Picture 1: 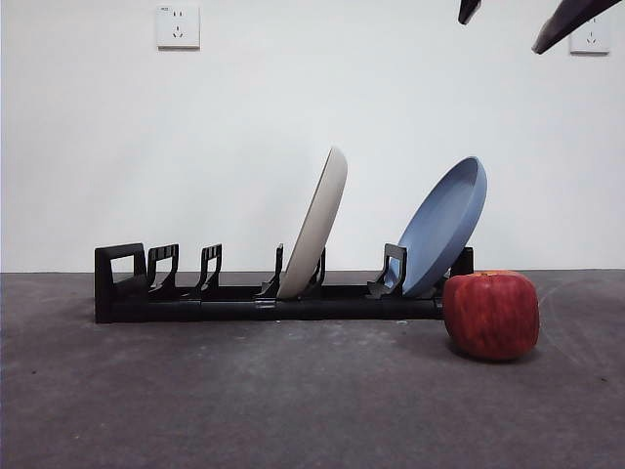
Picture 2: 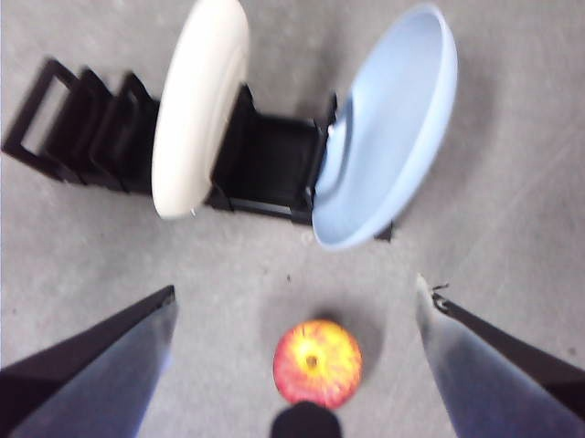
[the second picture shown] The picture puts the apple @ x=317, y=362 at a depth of twelve inches.
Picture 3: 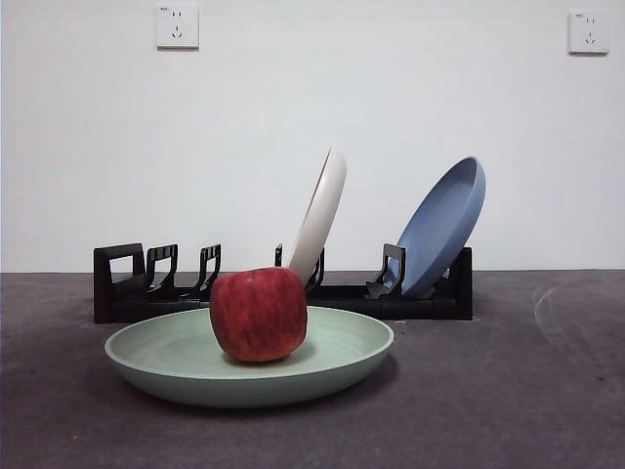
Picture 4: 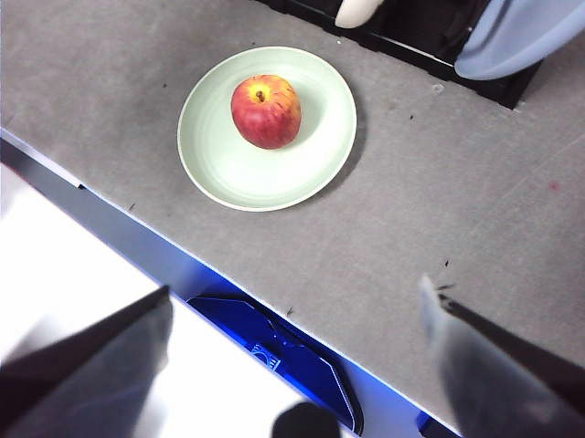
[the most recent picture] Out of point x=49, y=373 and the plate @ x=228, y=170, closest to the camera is point x=49, y=373.
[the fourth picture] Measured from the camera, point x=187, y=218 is eighteen inches away.
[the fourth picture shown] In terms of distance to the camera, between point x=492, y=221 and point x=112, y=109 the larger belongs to point x=112, y=109.
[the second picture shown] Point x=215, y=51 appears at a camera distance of eleven inches.
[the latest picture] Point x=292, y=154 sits eighteen inches from the camera.
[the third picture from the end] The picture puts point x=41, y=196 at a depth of nineteen inches.
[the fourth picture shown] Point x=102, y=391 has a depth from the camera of four inches.
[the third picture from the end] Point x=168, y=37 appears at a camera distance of twenty-one inches.
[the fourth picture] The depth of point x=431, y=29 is nineteen inches.
